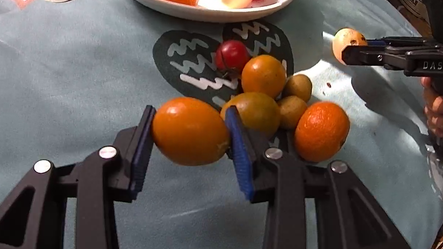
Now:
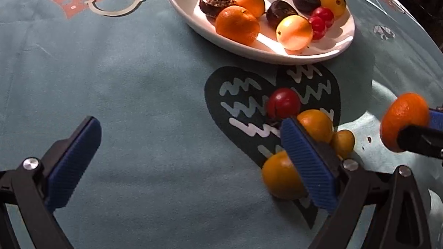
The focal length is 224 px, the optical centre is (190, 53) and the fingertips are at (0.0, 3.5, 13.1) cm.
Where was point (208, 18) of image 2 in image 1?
out of view
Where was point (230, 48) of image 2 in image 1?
[174, 13]
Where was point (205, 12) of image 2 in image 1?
out of view
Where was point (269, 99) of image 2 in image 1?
[217, 53]
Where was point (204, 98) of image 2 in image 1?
[153, 60]
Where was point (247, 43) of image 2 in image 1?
[188, 4]
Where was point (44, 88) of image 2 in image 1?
[4, 75]
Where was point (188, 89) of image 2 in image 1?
[137, 52]
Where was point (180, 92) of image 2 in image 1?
[129, 57]
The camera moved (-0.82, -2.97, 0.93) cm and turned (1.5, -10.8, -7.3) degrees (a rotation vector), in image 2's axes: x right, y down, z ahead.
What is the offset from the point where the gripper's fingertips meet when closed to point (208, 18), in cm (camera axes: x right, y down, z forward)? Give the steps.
In image 1: out of view, so can't triangulate
Estimated depth ~ 25.7 cm
Right of the camera ~ 2.2 cm
Down from the camera ~ -4.1 cm
From the fingertips = (right, down, depth) - fingertips = (2.2, -4.1, 25.7) - (0.0, 3.5, 13.1) = (2.2, -7.6, 12.6) cm
Between the fingers? no
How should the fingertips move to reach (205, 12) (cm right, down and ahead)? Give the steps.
In image 1: out of view, so can't triangulate
Estimated depth ~ 25.2 cm
Right of the camera = (x - centre x) * depth / focal length = (205 - 190) * 25.2 / 224 = 1.7 cm
Down from the camera = (y - centre y) * depth / focal length = (12 - 53) * 25.2 / 224 = -4.6 cm
From the fingertips = (right, down, depth) - fingertips = (1.7, -4.6, 25.2) - (0.0, 3.5, 13.1) = (1.7, -8.1, 12.1) cm
Between the fingers? no
